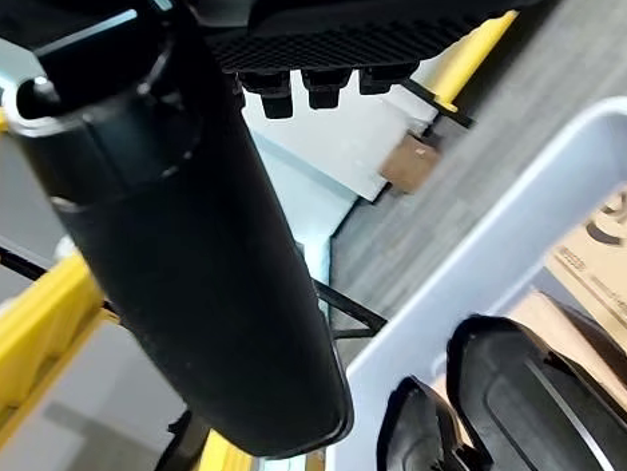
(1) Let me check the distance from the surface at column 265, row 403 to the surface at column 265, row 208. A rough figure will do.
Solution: 0.04 m
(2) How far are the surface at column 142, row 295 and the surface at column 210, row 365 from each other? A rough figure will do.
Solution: 0.02 m
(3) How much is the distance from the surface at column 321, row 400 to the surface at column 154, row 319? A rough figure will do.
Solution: 0.04 m
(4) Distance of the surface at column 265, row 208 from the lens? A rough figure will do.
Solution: 0.07 m
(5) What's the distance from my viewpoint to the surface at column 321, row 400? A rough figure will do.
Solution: 0.09 m
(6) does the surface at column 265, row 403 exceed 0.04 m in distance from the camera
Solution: yes
